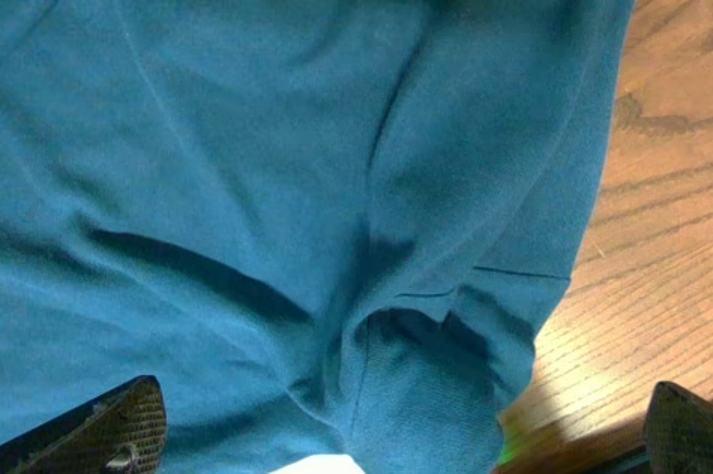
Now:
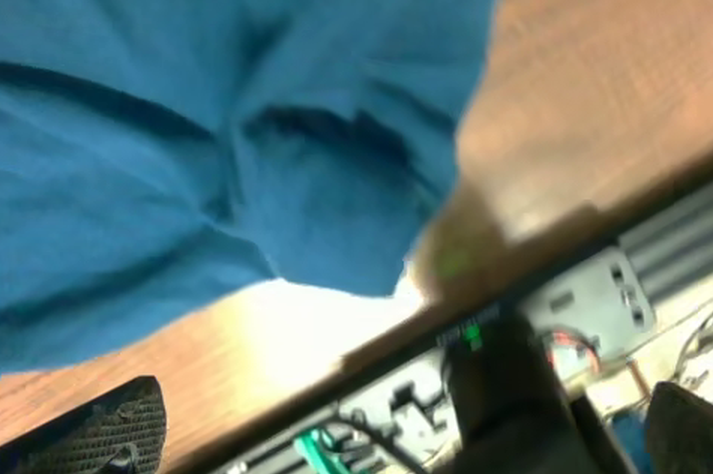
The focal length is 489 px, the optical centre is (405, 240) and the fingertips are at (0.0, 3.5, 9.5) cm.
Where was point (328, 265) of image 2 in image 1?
[410, 466]
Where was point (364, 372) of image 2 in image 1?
out of view
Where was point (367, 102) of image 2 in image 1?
[457, 306]
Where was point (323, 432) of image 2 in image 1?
out of view
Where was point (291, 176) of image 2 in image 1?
[389, 379]
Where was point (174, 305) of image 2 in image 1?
[238, 467]
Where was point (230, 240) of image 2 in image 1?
[311, 419]
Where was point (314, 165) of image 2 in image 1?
[410, 370]
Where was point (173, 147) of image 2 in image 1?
[273, 326]
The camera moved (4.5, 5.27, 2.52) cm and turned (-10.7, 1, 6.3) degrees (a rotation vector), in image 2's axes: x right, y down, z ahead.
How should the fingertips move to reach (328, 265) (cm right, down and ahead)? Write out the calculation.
Match in image 1: (410, 466)
Lens distortion: small
Corrected for the turn = (410, 466) rotated by (10.7, -1, -6.3) degrees = (420, 362)
Disparity in y = 362 - 265 = 97 px
Pixels from centre = 362 - 240 = 122 px
Depth = (focal length * move down - pixels from centre * move ahead) / disparity = (489 * 5.27 - 122 * 2.52) / 97 = (2577.03 - 307.44) / 97 = 2269.59 / 97 = 23.4 cm
Right of the camera = (x - centre x) * depth / focal length = (328 - 405) * 23.4 / 489 = -3.7 cm
Down from the camera = (y - centre y) * depth / focal length = (265 - 240) * 23.4 / 489 = 1.2 cm
From the fingertips = (right, down, depth) - fingertips = (-3.7, 1.2, 23.4) - (0.0, 3.5, 9.5) = (-3.7, -2.3, 13.9) cm
Between the fingers? no
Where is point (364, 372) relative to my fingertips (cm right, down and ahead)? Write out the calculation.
Match in image 1: out of view, so can't triangulate
Depth: about 32.4 cm
Right of the camera = (x - centre x) * depth / focal length = (364 - 405) * 32.4 / 489 = -2.7 cm
Down from the camera = (y - centre y) * depth / focal length = (372 - 240) * 32.4 / 489 = 8.7 cm
From the fingertips = (right, down, depth) - fingertips = (-2.7, 8.7, 32.4) - (0.0, 3.5, 9.5) = (-2.7, 5.2, 22.9) cm
Between the fingers? no
